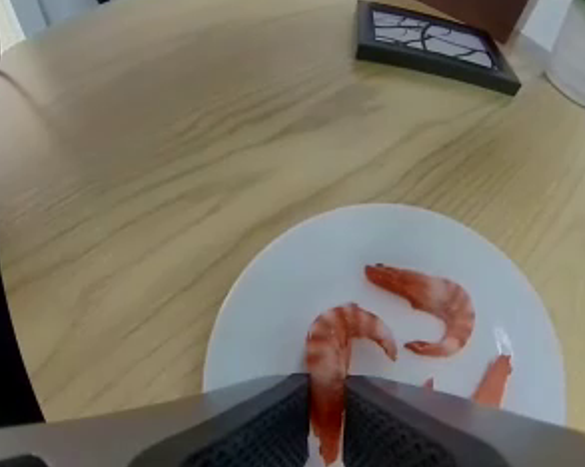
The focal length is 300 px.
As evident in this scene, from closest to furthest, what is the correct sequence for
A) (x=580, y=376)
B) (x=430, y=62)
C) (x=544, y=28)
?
1. (x=580, y=376)
2. (x=430, y=62)
3. (x=544, y=28)

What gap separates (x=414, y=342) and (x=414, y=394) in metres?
0.037

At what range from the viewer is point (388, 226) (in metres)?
0.143

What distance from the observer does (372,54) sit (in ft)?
0.751

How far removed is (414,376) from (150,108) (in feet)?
0.756

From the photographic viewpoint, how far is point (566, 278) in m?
0.137

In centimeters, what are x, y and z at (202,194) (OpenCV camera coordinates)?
(-4.9, -2.1, 16.4)

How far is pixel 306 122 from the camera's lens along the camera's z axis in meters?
0.192

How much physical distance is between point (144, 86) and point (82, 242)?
0.133 metres

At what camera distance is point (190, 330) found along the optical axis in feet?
0.423

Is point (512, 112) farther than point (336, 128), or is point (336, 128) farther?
point (512, 112)

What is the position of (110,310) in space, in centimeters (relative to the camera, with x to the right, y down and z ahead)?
(-8.7, 3.6, 13.2)

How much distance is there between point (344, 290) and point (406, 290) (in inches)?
1.14

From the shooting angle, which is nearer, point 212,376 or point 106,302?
point 212,376

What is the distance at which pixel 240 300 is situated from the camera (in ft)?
0.405

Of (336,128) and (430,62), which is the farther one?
(430,62)

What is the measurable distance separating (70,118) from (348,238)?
221 millimetres

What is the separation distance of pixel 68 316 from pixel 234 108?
15.8 cm

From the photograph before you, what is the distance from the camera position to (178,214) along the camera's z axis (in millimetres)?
157

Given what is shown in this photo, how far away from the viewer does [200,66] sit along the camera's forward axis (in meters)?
0.224

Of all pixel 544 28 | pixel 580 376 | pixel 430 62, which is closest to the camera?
pixel 580 376

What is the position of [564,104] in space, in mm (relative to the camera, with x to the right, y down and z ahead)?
(282, -140, 229)

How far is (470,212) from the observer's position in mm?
160
